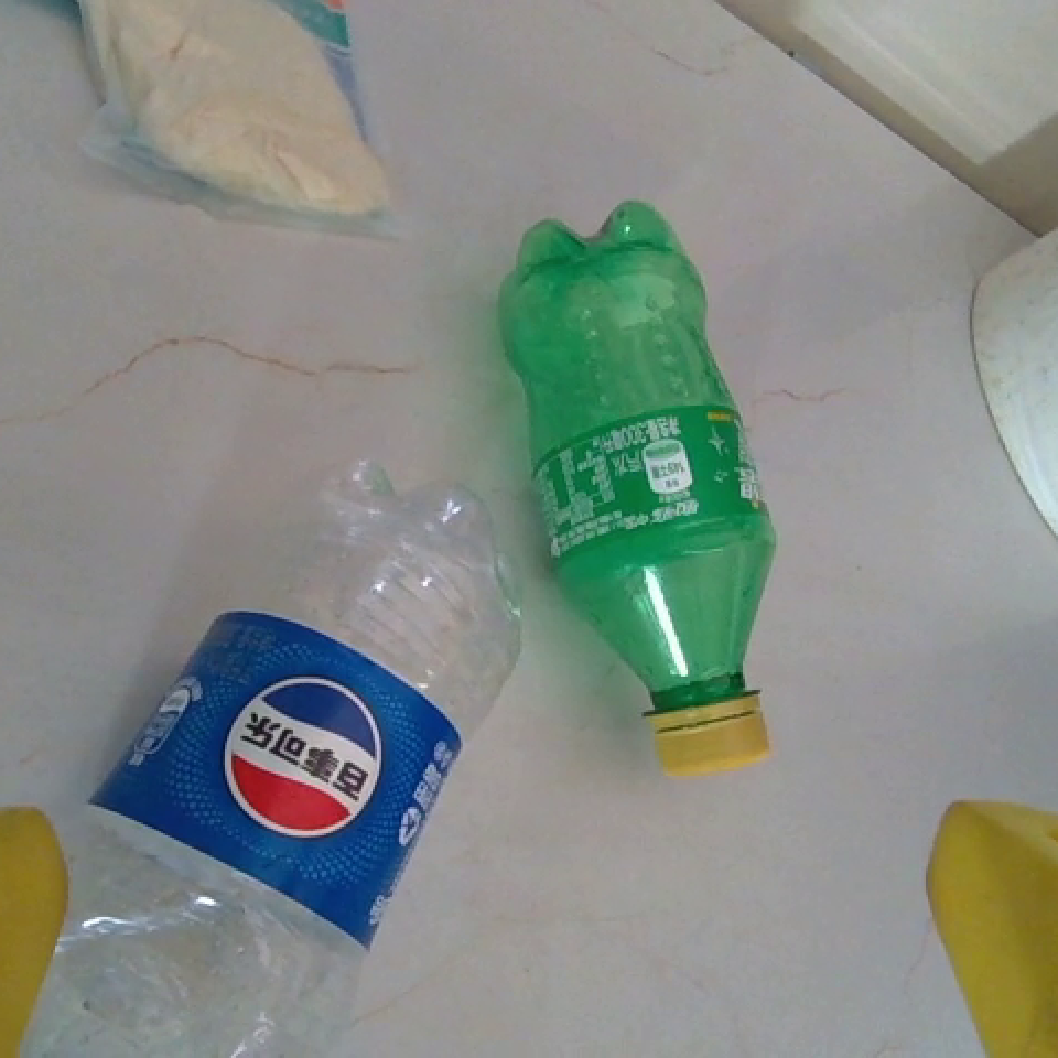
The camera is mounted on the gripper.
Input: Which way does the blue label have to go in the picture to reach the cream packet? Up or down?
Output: up
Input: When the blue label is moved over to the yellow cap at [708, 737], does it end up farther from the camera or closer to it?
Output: farther
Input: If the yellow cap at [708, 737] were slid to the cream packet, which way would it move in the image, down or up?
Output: up
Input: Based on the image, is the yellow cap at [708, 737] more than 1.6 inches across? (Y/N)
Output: N
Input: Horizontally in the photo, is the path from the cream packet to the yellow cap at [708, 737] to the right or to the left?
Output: right
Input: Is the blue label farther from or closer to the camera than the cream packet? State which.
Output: closer
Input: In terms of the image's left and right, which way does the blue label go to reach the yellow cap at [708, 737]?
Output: right
